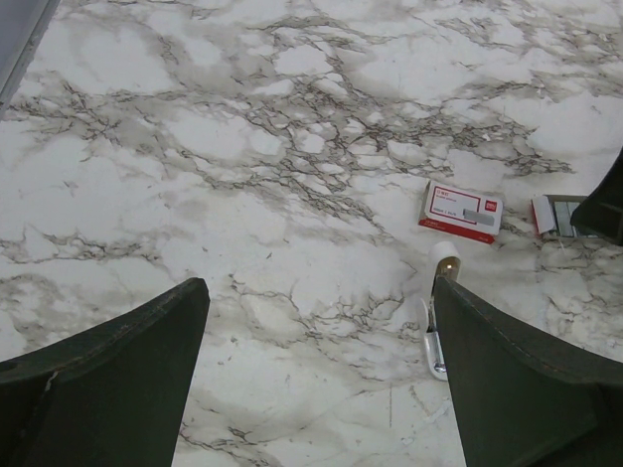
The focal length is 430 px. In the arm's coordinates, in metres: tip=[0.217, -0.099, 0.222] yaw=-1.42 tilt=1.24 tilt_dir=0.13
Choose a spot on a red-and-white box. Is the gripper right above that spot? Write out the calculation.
Red-and-white box: at (461, 213)
Where the gripper would land: (313, 352)
Offset right in the image ≈ 0.127 m
Offset up in the image ≈ 0.117 m
Image right, in the arm's axes = (cos(yaw), sin(yaw)) = (cos(-1.42), sin(-1.42)) = (0.150, -0.989)
Image up, in the arm's axes = (-sin(yaw), cos(yaw)) = (0.989, 0.150)
Move = offset right × image right + offset up × image up = 0.127 × (0.150, -0.989) + 0.117 × (0.989, 0.150) = (0.135, -0.108) m
Target = tip + move = (0.217, -0.099) + (0.135, -0.108) = (0.352, -0.207) m
Distance to move = √(0.135² + (-0.108)²) = 0.173 m
Lined up (within 0.02 m)? 0.173 ≥ 0.02, so no
